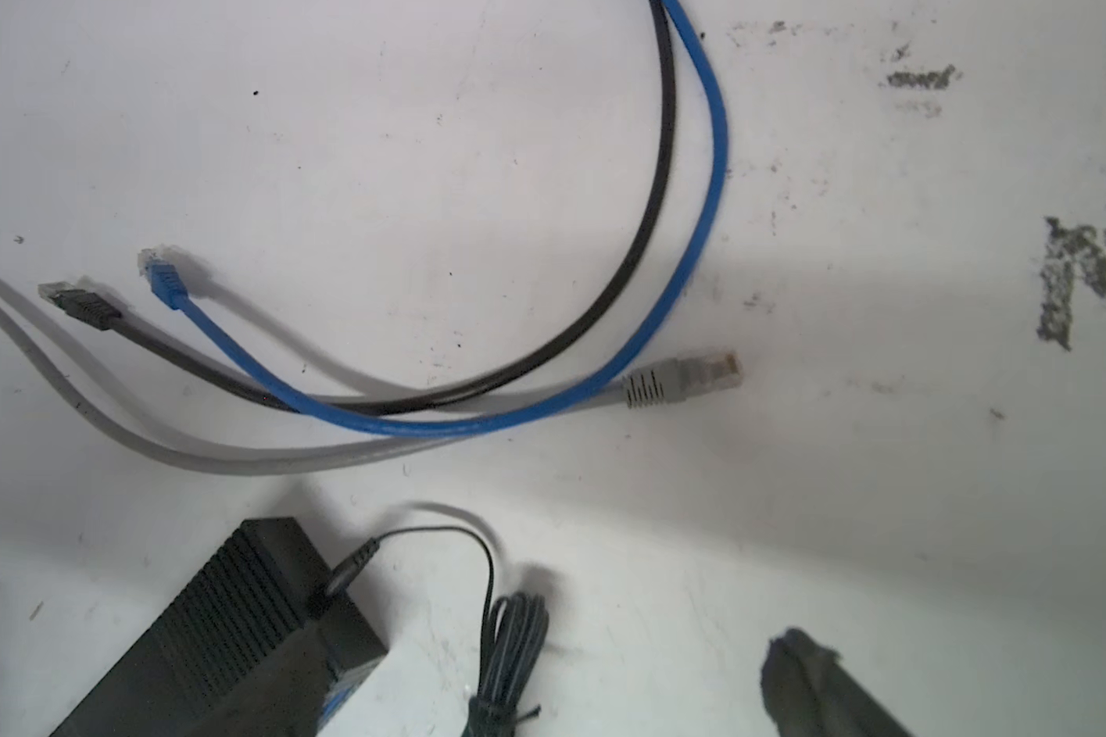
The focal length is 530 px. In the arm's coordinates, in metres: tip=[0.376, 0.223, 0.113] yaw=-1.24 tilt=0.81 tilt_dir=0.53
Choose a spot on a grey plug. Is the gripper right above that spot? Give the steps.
Grey plug: pixel (683, 380)
Going straight down, the gripper lands at: (600, 599)
Offset right in the image ≈ 0.035 m
Offset up in the image ≈ 0.071 m
Image right, in the arm's axes = (cos(yaw), sin(yaw)) = (cos(-1.24), sin(-1.24)) = (0.325, -0.946)
Image up, in the arm's axes = (-sin(yaw), cos(yaw)) = (0.946, 0.325)
Move = offset right × image right + offset up × image up = 0.035 × (0.325, -0.946) + 0.071 × (0.946, 0.325) = (0.079, -0.010) m
Goal = tip + move = (0.376, 0.223) + (0.079, -0.010) = (0.455, 0.213) m
Length of the move = √(0.079² + (-0.010)²) = 0.080 m
Lined up (within 0.02 m)? 0.080 ≥ 0.02, so no
